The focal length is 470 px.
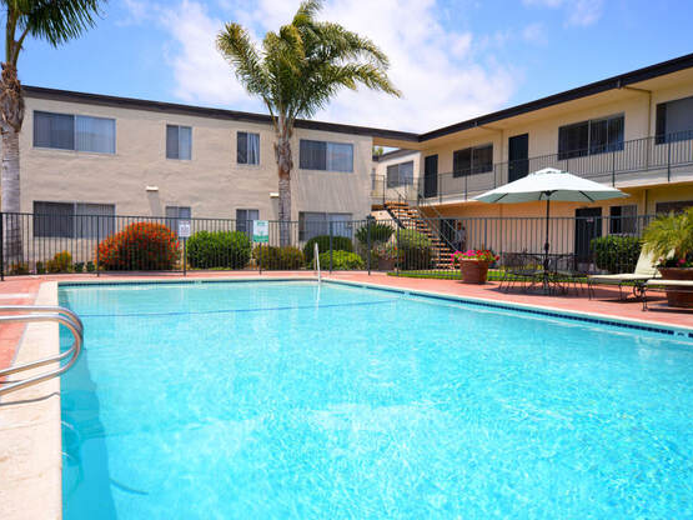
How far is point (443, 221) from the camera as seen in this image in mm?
21496

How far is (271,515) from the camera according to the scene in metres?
2.41

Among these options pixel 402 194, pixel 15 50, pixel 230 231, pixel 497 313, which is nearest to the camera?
pixel 497 313

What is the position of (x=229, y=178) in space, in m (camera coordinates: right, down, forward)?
(-4.42, -3.08, 17.70)

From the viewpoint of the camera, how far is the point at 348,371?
15.6ft

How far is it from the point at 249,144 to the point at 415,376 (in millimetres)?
15211

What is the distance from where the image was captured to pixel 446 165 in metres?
22.4

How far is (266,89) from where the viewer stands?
16456 mm

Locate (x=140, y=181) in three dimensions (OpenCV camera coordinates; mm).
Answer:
(-7202, -2729, 16372)

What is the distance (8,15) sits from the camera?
38.6 feet

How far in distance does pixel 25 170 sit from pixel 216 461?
15652 mm

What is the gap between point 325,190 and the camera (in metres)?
19.4

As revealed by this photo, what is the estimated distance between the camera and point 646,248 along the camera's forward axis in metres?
8.48

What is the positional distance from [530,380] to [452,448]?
1753mm

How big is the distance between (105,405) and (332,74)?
48.5 ft

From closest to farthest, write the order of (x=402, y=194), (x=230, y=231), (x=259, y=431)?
(x=259, y=431) → (x=230, y=231) → (x=402, y=194)

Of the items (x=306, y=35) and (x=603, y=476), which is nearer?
(x=603, y=476)

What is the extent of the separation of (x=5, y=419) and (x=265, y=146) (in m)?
16.7

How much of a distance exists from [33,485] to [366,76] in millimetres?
16422

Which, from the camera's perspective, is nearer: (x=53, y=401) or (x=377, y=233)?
(x=53, y=401)

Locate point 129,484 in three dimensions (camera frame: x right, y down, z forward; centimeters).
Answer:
(-121, 125, 262)

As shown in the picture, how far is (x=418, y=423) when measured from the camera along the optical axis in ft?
11.5
